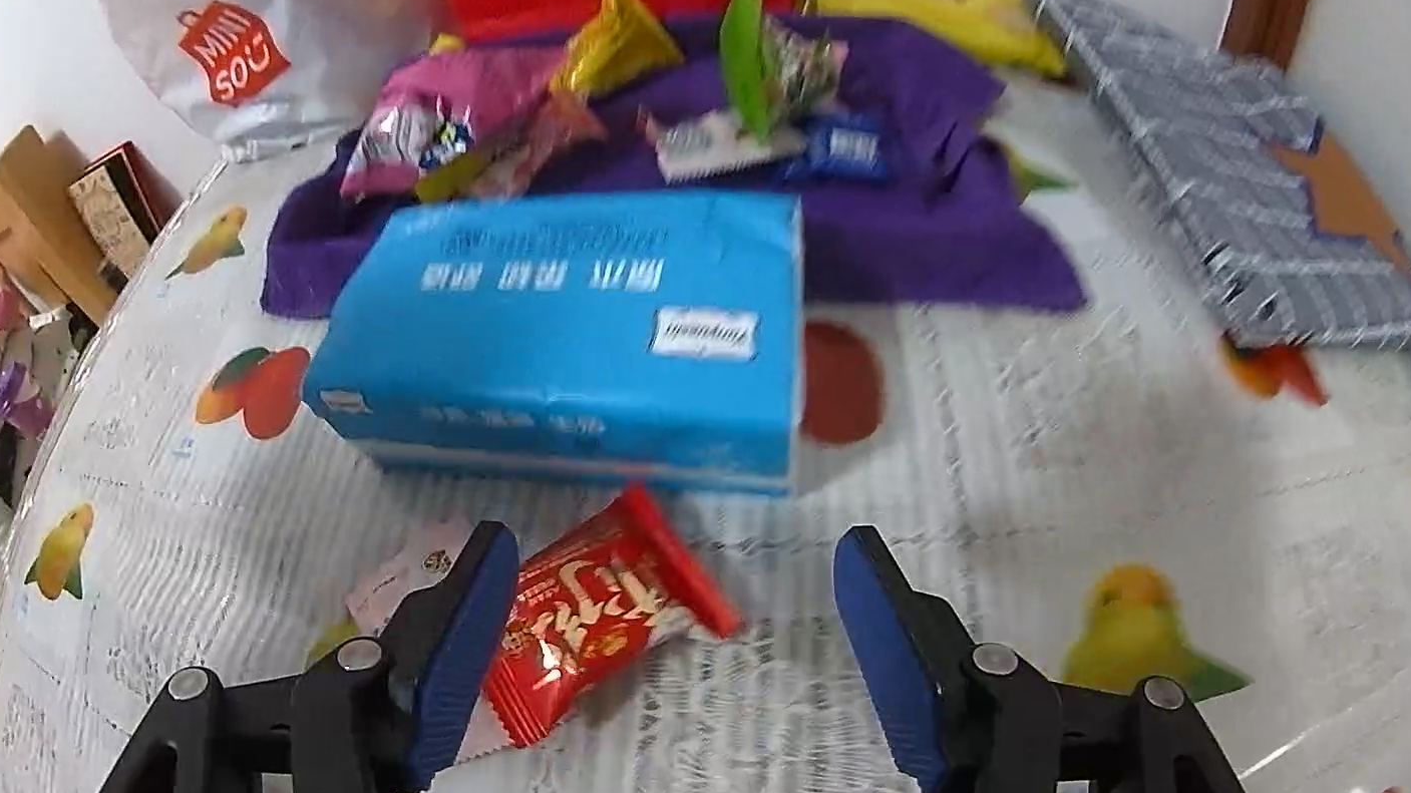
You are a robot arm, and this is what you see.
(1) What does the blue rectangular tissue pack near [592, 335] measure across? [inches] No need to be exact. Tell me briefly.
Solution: To grasp the blue rectangular tissue pack near [592, 335], the gripper must open about 4 in.
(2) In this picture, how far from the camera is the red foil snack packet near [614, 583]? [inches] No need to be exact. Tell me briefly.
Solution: The camera sees the red foil snack packet near [614, 583] at a depth of 6 in.
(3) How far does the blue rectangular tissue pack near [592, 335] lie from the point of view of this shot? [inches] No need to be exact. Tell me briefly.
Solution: The depth of the blue rectangular tissue pack near [592, 335] is 6 in.
